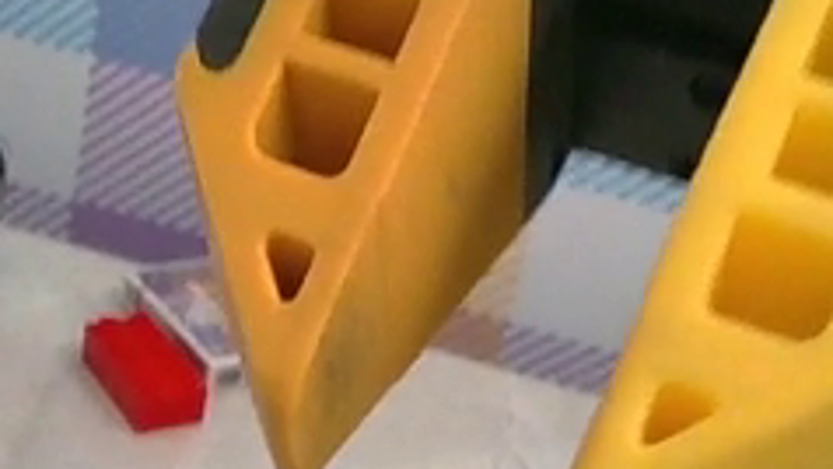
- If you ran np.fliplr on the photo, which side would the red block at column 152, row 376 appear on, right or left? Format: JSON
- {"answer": "right"}
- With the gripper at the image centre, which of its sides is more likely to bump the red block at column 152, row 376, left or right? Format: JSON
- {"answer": "left"}
